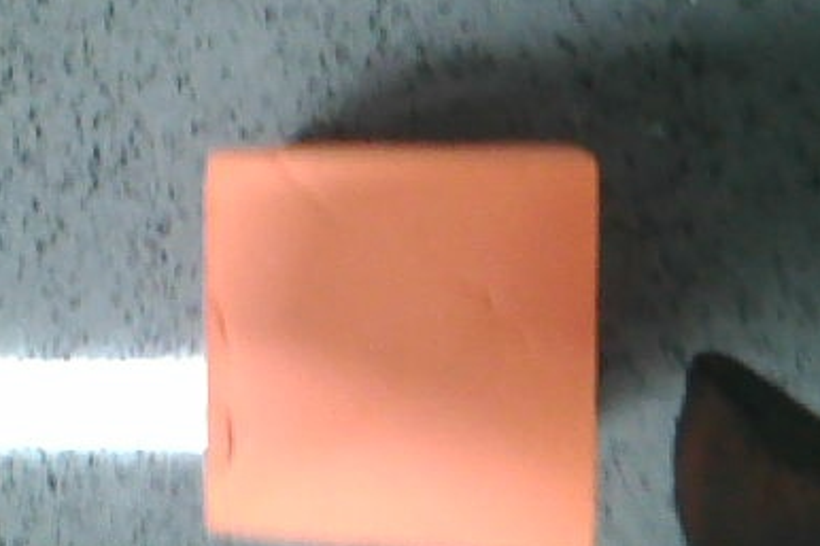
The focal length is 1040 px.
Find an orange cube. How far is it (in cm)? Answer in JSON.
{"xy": [400, 298], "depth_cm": 16.3}
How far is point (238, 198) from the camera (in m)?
0.168
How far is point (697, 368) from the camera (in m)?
0.113
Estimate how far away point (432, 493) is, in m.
0.163
